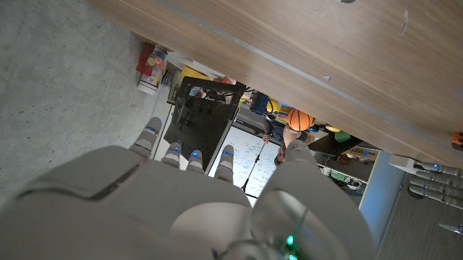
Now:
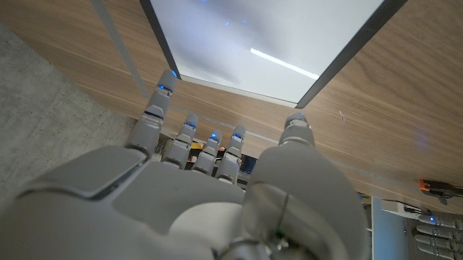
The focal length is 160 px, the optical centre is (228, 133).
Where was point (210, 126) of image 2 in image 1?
[221, 44]
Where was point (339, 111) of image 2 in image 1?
[405, 11]
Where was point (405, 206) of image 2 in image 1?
[415, 163]
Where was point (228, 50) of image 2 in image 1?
out of view
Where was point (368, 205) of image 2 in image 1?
[371, 161]
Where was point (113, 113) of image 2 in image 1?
[113, 27]
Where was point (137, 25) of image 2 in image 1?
out of view
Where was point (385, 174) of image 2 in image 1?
[414, 122]
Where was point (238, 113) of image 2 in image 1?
[258, 19]
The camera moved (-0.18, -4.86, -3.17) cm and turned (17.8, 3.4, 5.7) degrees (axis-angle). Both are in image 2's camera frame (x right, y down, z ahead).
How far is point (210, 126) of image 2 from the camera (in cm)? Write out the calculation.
Match in image 1: (221, 44)
Lens distortion: small, but non-square pixels can throw off triangulation
Depth by eye ≈ 47.1 cm
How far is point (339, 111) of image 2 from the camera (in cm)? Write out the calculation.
Match in image 1: (405, 11)
Lens distortion: small, but non-square pixels can throw off triangulation
Depth by eye ≈ 25.1 cm
